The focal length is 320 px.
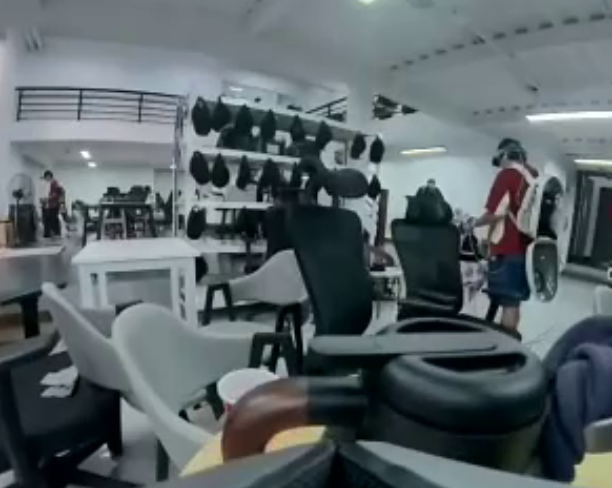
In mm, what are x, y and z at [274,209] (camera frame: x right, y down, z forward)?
(-238, -264, 2407)

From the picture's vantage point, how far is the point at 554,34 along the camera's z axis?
2228 mm

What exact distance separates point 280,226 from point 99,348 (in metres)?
1.780

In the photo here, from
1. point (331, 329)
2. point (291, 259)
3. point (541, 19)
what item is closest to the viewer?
point (331, 329)

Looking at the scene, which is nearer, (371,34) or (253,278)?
(253,278)

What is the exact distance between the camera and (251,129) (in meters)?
2.749

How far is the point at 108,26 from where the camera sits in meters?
2.646

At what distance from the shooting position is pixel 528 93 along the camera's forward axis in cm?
376.6

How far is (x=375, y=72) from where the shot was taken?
4.031 m

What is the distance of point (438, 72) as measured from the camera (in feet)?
11.528

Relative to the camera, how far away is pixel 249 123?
2.710m

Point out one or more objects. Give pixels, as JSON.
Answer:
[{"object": "cloth", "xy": [606, 377]}, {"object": "kettle", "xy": [451, 394]}]

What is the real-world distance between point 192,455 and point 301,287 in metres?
1.091

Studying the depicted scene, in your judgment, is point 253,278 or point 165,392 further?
point 253,278

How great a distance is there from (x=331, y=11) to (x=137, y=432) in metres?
3.669

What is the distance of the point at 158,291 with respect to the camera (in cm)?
282.8

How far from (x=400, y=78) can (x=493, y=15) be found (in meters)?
1.654

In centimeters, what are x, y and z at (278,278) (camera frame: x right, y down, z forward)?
(-13.7, 17.0, 156.9)
